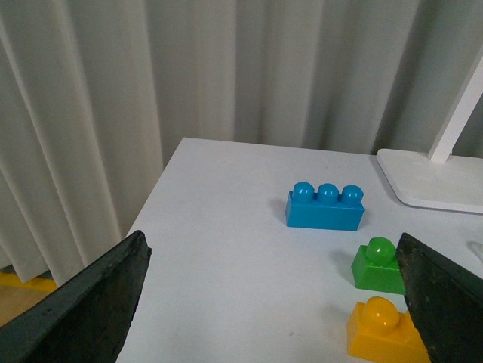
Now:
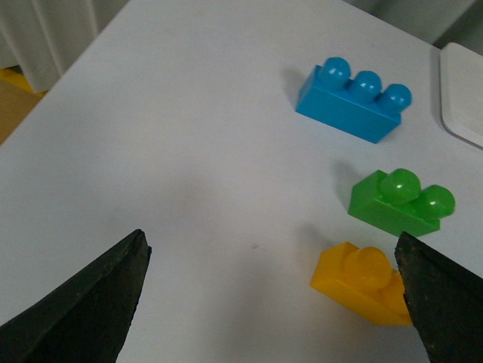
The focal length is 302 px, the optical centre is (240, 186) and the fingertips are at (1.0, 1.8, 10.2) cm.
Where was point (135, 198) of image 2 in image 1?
[188, 321]
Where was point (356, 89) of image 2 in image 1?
[322, 197]
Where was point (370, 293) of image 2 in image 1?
[388, 333]
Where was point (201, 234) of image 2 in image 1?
[245, 336]
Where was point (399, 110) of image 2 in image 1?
[358, 201]
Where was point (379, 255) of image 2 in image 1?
[384, 300]
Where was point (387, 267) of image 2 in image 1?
[393, 308]
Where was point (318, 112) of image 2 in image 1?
[303, 221]
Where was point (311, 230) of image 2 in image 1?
[332, 308]
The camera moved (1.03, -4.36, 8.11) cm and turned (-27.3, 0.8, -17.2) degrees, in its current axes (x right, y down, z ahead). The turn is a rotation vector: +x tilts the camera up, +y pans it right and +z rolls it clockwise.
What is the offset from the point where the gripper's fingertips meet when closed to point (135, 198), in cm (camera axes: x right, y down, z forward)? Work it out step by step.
In image 1: (188, 321)
Lens distortion: small
With the camera's turn undone = (188, 321) rotated by (27.3, -0.8, 17.2) degrees = (174, 151)
Disparity in y = 151 − 198 = -47 px
Pixels from centre = 151 − 186 = -35 px
Depth = (focal length × move down − pixels from centre × move ahead) ÷ disparity = (302 × (-4.36) − (-35) × 8.11) ÷ (-47) = (-1316.72 − (-283.85)) ÷ (-47) = -1032.87 ÷ (-47) = 22.0 cm
Right of the camera = (x − centre x) × depth ÷ focal length = (135 − 240) × 22.0 ÷ 302 = -7.6 cm
Down from the camera = (y − centre y) × depth ÷ focal length = (198 − 186) × 22.0 ÷ 302 = 0.9 cm
From the fingertips = (right, down, depth) − fingertips = (-7.6, 0.9, 22.0) − (1.0, 1.8, 10.2) = (-8.6, -0.9, 11.8) cm
Between the fingers? no
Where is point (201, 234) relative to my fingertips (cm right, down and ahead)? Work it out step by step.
In image 1: (245, 336)
Lens distortion: small
With the camera's turn undone = (245, 336) rotated by (27.3, -0.8, 17.2) degrees = (221, 178)
Disparity in y = 178 − 234 = -56 px
Pixels from centre = 178 − 186 = -8 px
Depth = (focal length × move down − pixels from centre × move ahead) ÷ disparity = (302 × (-4.36) − (-8) × 8.11) ÷ (-56) = (-1316.72 − (-64.88)) ÷ (-56) = -1251.84 ÷ (-56) = 22.4 cm
Right of the camera = (x − centre x) × depth ÷ focal length = (201 − 240) × 22.4 ÷ 302 = -2.9 cm
Down from the camera = (y − centre y) × depth ÷ focal length = (234 − 186) × 22.4 ÷ 302 = 3.6 cm
From the fingertips = (right, down, depth) − fingertips = (-2.9, 3.6, 22.4) − (1.0, 1.8, 10.2) = (-3.9, 1.8, 12.2) cm
Between the fingers? no
